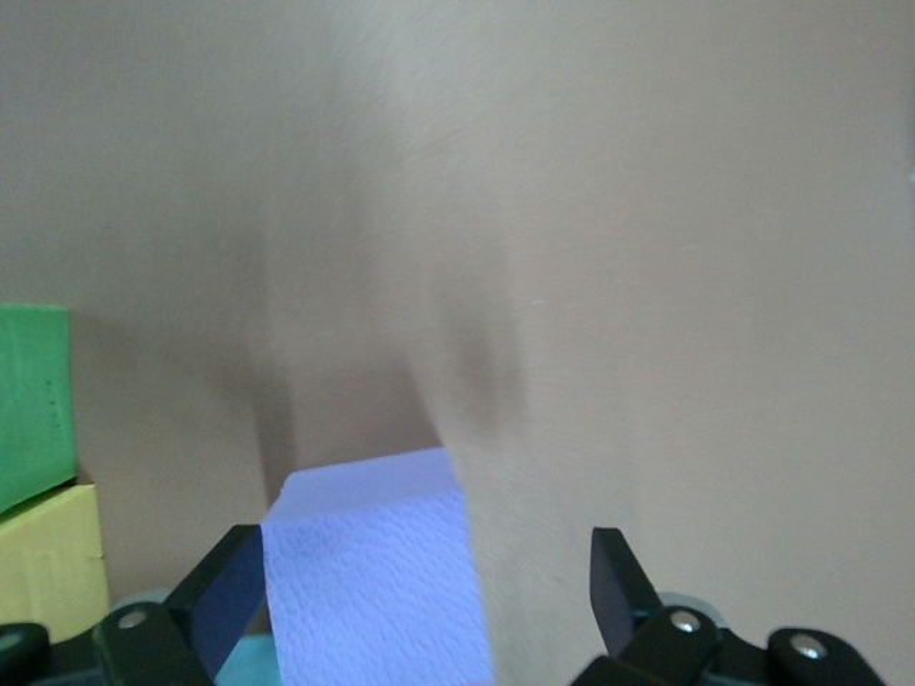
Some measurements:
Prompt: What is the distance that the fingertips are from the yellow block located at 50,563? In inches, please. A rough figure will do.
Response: 5 inches

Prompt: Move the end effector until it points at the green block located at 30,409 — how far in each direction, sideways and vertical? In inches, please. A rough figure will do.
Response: Left: 5 inches and up: 2 inches

